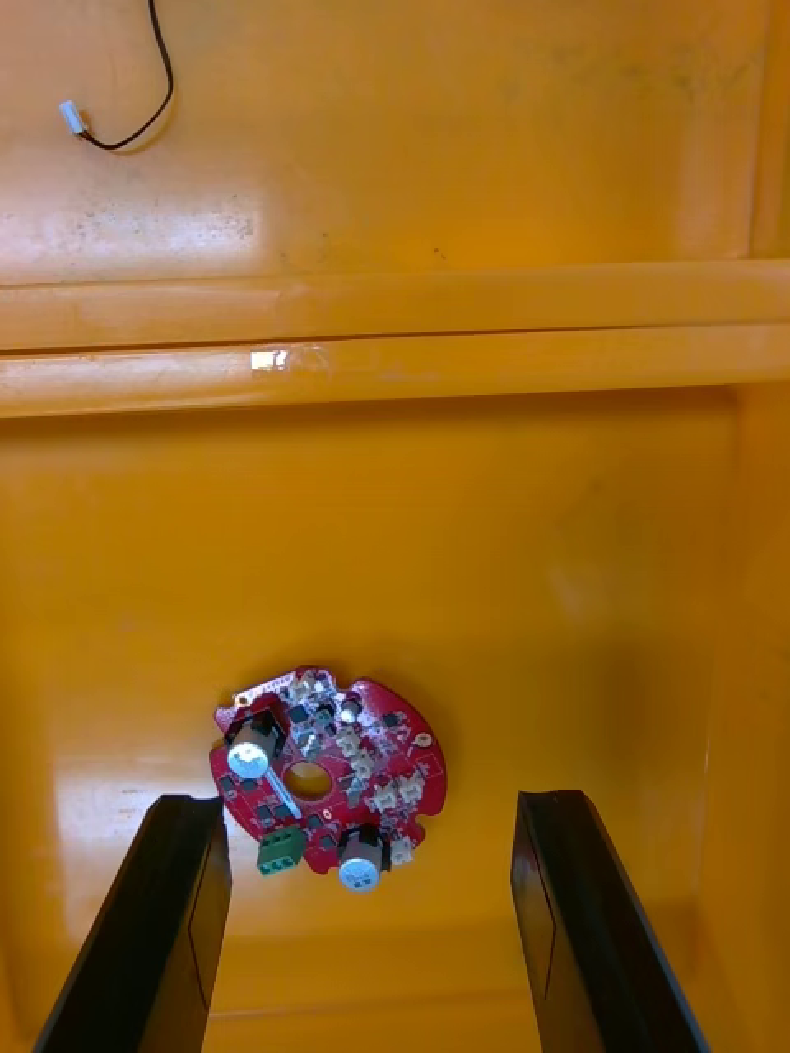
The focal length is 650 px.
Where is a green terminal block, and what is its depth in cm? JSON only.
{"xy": [280, 849], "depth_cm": 24.9}
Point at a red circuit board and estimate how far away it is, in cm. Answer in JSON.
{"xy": [402, 754], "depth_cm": 24.1}
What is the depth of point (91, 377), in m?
0.159
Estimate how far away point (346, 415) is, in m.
0.228
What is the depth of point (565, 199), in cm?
21.5
